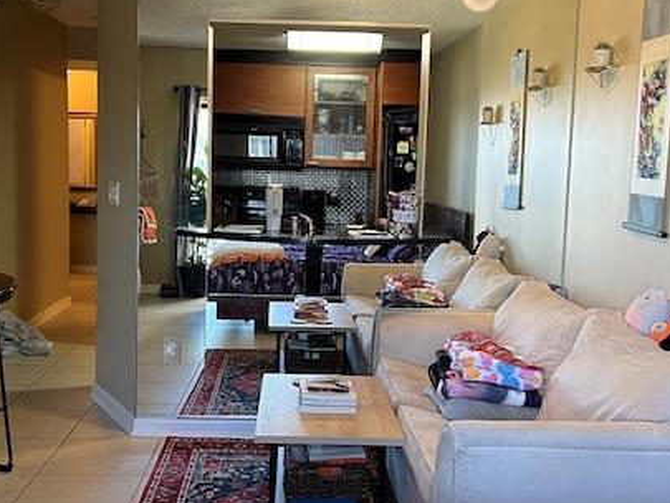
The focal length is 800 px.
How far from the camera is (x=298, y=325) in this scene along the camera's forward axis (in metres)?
3.76

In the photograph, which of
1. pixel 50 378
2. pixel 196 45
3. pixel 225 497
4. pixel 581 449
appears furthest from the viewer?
pixel 50 378

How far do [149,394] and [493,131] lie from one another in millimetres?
2173

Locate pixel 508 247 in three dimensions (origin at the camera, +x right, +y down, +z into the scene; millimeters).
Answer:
(886, -21, 4120)

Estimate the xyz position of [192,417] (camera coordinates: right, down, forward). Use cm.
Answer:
(-70, 82, 393)

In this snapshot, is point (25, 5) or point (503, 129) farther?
point (25, 5)

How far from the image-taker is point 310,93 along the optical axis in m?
3.91

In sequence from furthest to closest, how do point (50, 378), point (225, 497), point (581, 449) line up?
point (50, 378), point (225, 497), point (581, 449)

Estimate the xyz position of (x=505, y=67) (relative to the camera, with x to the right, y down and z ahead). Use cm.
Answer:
(85, -92, 404)

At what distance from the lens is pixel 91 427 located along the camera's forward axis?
13.1ft

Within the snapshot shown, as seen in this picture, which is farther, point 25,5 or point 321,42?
point 25,5

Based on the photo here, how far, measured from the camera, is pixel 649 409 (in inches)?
90.6

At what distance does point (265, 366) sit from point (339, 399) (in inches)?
52.1

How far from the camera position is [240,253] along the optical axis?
3.98m

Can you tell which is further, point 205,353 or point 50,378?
point 50,378

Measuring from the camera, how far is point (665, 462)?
7.17 ft

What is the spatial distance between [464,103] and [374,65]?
1.62ft

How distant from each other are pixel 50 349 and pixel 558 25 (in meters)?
3.83

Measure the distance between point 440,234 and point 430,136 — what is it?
19.4 inches

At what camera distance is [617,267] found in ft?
10.9

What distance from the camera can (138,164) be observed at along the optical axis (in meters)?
3.86

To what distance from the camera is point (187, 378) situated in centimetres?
401

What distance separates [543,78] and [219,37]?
159 cm
